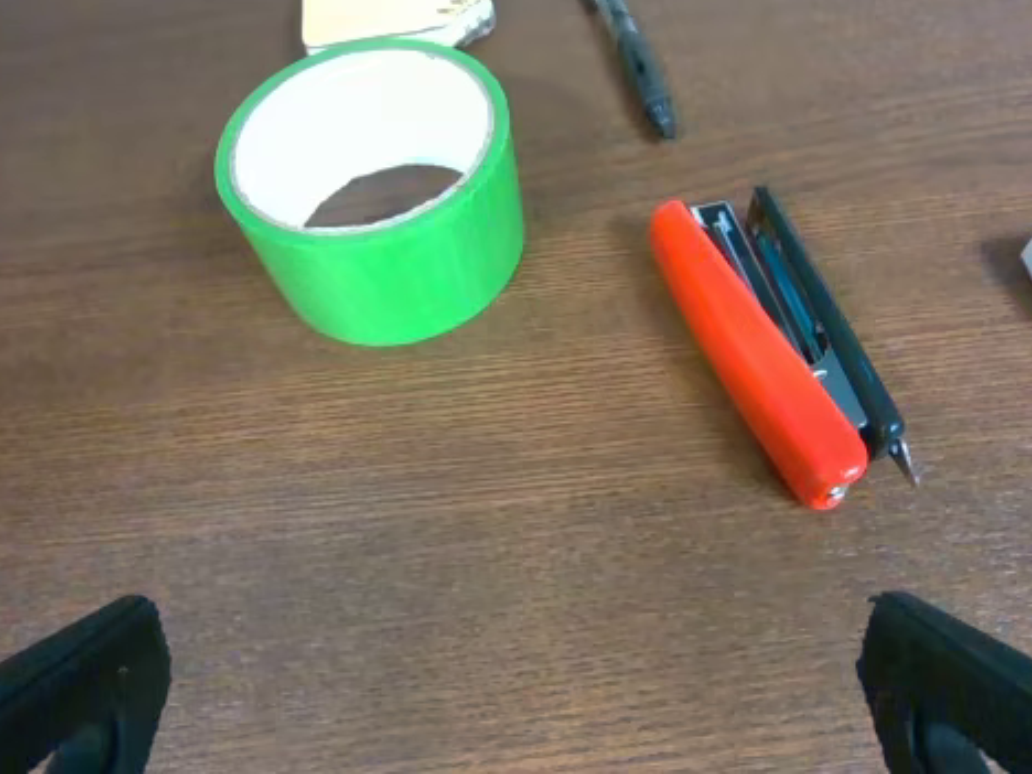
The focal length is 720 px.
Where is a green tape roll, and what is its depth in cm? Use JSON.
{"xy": [387, 102], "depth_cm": 24.7}
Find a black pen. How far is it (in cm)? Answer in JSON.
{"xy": [642, 69], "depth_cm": 28.0}
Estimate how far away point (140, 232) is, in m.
0.27
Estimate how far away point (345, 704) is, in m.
0.18
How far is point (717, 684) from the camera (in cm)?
17.5
